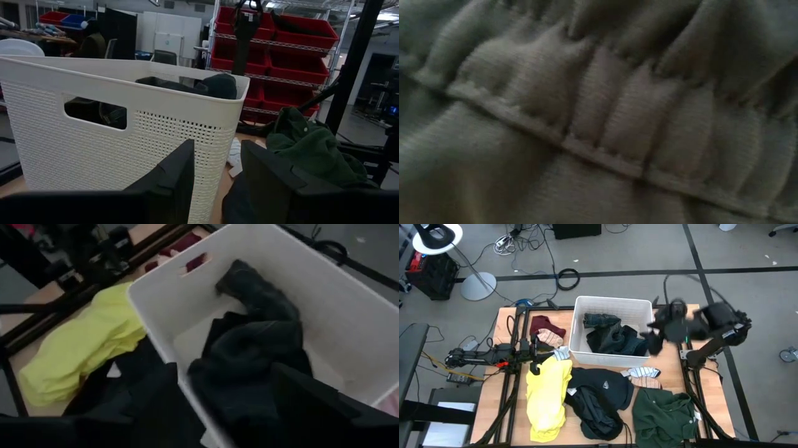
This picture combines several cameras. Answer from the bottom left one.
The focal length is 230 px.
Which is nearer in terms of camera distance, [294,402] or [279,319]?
[294,402]

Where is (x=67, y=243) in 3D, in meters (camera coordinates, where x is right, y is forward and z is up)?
(-0.306, 0.515, 0.214)

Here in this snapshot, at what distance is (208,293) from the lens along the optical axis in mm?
531

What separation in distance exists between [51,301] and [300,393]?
83.5 centimetres

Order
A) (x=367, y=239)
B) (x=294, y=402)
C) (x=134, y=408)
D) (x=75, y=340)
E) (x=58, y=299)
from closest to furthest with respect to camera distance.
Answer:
(x=134, y=408)
(x=294, y=402)
(x=75, y=340)
(x=58, y=299)
(x=367, y=239)

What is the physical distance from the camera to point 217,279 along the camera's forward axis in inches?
19.99

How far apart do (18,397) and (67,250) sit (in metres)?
0.411

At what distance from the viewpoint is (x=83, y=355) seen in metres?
0.525

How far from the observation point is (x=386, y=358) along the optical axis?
0.340 m

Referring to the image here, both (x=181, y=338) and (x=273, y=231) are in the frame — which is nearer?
(x=273, y=231)

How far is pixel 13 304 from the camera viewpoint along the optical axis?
581mm

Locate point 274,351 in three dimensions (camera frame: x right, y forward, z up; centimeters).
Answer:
(11.8, 35.6, -2.5)

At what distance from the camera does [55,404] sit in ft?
1.874

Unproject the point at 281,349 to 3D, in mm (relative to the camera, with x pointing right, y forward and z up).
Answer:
(130, 353, -21)

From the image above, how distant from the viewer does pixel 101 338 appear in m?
0.525

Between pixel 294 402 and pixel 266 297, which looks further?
pixel 266 297

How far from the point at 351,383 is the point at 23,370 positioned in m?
0.742

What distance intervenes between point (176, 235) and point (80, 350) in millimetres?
484

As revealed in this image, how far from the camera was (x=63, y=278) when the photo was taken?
0.689 metres

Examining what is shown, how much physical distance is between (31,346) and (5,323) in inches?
5.48

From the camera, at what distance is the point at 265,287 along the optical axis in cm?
42.3

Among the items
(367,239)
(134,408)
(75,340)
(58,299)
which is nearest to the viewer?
(134,408)

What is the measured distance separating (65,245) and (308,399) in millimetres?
616
